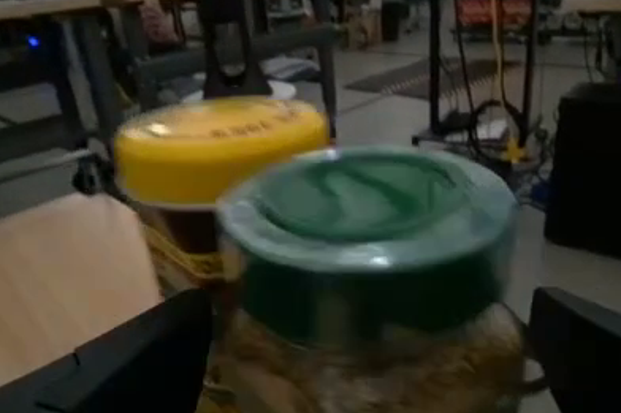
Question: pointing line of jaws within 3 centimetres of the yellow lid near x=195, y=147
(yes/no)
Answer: no

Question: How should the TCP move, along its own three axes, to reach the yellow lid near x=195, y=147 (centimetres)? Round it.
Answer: left 4 centimetres, then up 3 centimetres, then forward 1 centimetre

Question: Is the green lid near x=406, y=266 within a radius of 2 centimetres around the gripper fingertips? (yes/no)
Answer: no

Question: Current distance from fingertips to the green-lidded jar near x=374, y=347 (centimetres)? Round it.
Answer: 3 centimetres

